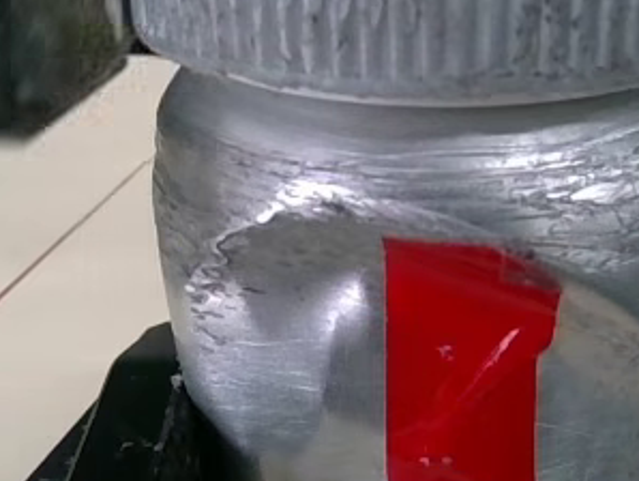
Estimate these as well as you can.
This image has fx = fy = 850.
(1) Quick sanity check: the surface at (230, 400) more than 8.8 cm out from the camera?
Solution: Nope
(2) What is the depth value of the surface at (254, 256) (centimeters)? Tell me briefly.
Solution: From where the picture was taken, the surface at (254, 256) is about 6.2 cm away.
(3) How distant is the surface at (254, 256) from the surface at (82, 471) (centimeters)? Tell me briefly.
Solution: The surface at (82, 471) and the surface at (254, 256) sit about 2.3 cm from each other.
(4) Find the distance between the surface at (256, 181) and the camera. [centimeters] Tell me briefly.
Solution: Seen from the camera, the surface at (256, 181) lies at a depth of 6.0 cm.
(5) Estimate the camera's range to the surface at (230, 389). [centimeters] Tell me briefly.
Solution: From where the picture was taken, the surface at (230, 389) is about 6.8 cm away.
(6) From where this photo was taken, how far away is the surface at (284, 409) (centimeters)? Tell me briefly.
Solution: The depth of the surface at (284, 409) is 6.5 cm.
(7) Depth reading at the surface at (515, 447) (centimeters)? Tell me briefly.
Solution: Along the camera's viewing axis, the surface at (515, 447) is 6.0 cm out.
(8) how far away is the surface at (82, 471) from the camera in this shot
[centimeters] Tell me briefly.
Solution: The surface at (82, 471) is at a depth of 6.7 cm.
